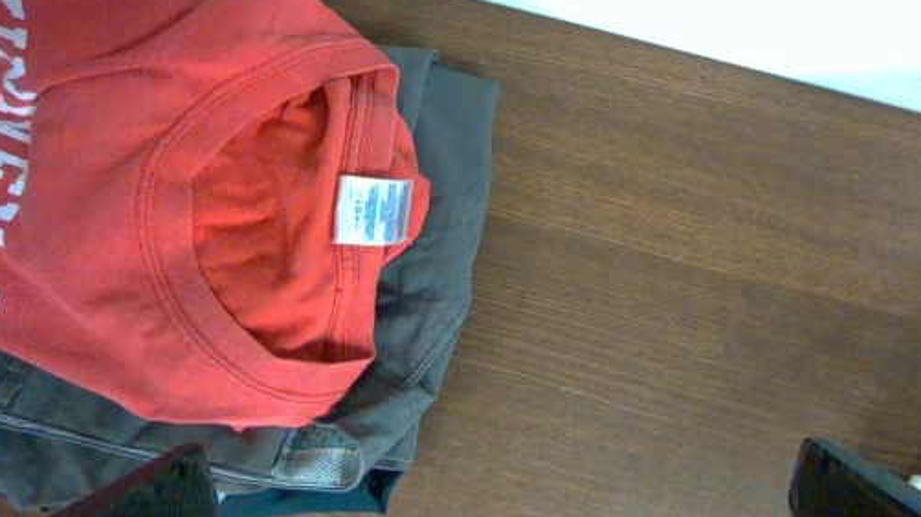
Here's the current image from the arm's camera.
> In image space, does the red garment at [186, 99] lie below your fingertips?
No.
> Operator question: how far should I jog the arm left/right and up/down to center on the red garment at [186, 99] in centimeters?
15.5 cm left, 1.7 cm up.
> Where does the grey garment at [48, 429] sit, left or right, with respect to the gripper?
Left.
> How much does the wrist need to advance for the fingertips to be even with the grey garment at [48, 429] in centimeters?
15.3 cm.
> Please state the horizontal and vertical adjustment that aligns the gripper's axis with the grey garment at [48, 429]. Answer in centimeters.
22.6 cm left, 12.9 cm down.
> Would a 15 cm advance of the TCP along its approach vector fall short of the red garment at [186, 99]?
Yes.
